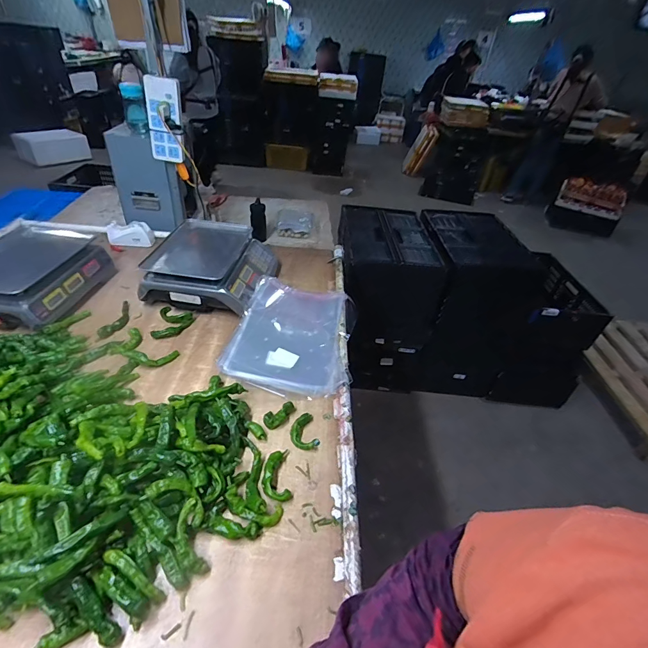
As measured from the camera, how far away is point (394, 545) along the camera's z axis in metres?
1.41

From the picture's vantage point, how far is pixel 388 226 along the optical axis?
180.2cm

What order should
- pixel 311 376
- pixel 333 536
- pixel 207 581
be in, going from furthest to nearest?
pixel 311 376 → pixel 333 536 → pixel 207 581

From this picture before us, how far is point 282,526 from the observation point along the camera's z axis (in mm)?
630

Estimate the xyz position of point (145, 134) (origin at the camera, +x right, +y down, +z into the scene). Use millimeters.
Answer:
(-631, -670, 1285)

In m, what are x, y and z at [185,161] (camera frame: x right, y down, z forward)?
(-0.470, -0.553, 1.236)

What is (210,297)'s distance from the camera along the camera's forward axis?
102.5 cm

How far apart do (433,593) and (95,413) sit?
638 millimetres

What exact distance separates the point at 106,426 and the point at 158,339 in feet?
1.08

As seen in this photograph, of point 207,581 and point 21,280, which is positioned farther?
point 21,280

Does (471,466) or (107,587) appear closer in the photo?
(107,587)

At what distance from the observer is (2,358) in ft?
2.63

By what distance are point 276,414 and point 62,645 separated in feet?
1.48

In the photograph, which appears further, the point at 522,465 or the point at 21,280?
the point at 522,465

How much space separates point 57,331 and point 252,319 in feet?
1.59

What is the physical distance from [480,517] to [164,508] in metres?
0.49

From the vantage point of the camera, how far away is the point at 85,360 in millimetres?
868

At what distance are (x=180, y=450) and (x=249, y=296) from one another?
506 millimetres

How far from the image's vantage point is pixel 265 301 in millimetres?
1083

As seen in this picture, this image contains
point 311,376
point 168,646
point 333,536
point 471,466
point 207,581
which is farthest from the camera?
point 471,466

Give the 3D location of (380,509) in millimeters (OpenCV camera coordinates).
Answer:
(235, 767, 1508)

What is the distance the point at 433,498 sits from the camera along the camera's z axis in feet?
5.34

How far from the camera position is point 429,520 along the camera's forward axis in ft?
5.35
